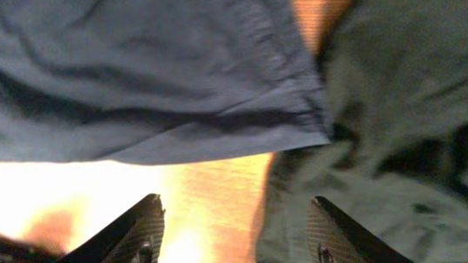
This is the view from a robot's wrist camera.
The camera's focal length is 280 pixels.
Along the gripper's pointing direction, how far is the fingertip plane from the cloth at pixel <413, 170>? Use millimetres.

Estimated 101mm.

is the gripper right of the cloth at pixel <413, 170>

nope

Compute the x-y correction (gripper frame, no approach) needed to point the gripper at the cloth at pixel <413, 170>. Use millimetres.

Move 135mm right and 61mm down.

